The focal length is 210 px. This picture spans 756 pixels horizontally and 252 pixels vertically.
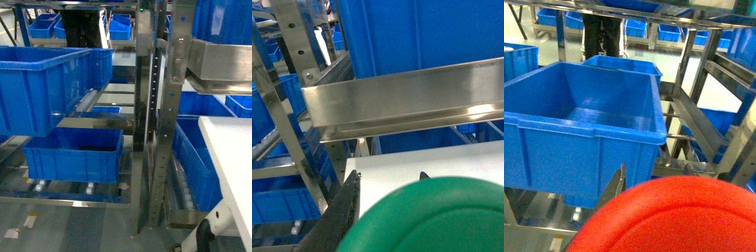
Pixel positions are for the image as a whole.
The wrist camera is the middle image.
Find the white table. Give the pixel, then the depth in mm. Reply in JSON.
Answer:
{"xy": [408, 160], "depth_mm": 419}

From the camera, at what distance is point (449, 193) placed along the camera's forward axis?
0.200ft

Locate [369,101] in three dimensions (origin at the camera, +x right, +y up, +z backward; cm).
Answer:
(-1.4, 3.9, -33.3)

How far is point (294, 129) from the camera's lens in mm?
498

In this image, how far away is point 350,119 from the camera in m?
0.345

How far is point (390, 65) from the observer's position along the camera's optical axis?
0.323m

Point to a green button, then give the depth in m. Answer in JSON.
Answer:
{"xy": [443, 220], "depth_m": 0.055}

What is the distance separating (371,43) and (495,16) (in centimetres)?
17.1

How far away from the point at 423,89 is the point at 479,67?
0.084 meters

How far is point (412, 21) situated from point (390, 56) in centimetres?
5.5

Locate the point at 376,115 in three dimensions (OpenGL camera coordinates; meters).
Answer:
(-0.003, 0.017, -0.343)

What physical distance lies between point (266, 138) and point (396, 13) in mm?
673

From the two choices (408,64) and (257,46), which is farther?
(257,46)

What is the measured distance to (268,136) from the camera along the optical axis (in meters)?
0.766

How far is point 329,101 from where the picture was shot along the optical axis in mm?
335

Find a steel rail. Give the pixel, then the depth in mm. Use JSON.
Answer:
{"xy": [418, 99], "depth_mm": 331}

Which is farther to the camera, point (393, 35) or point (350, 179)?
point (393, 35)

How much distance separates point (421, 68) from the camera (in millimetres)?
312

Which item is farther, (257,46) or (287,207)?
(287,207)

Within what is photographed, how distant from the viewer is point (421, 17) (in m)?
0.292
